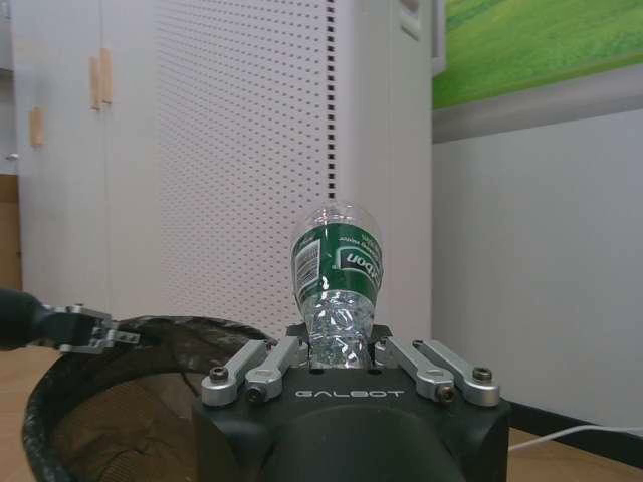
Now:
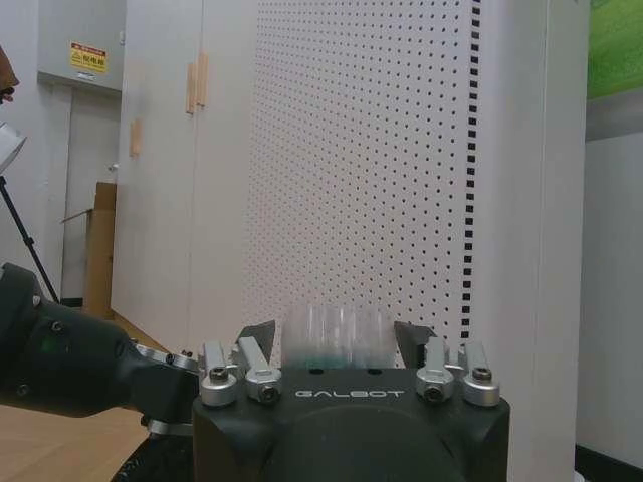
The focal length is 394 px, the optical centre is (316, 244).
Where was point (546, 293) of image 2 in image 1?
[398, 269]
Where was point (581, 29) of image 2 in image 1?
[424, 58]
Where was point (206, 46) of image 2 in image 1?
[108, 40]
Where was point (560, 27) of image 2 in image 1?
[403, 59]
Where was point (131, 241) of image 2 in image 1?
[41, 235]
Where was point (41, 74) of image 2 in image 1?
out of view
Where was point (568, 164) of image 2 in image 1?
[415, 166]
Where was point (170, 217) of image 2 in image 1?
[83, 211]
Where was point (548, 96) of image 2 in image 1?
[394, 116]
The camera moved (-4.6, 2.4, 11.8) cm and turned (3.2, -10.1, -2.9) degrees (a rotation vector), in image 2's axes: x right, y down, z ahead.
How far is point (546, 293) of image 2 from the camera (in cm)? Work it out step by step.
Match in image 1: (398, 269)
Lens distortion: small
With the camera's turn undone = (398, 269) rotated by (-3.2, 10.1, 2.9) degrees = (473, 299)
Parallax in x = 473 - 546 = -73 px
Pixels from centre = 473 - 316 = 157 px
Depth = (focal length × move right - pixels from centre × move ahead) / parallax = (394 × (-4.6) - 157 × 11.8) / (-73) = (-1812.4 - 1852.6) / (-73) = -3665 / (-73) = 50.2 cm
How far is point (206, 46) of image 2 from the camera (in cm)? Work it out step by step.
Match in image 1: (108, 40)
Lens distortion: small
With the camera's turn undone = (108, 40) rotated by (-3.2, 10.1, 2.9) degrees = (203, 72)
Parallax in y = 72 - 46 = 26 px
Pixels from centre = 72 - 244 = -172 px
Depth = (focal length × move down - pixels from centre × move ahead) / parallax = (394 × 2.4 - (-172) × 11.8) / 26 = (945.6 - (-2029.6)) / 26 = 2975.2 / 26 = 114.4 cm
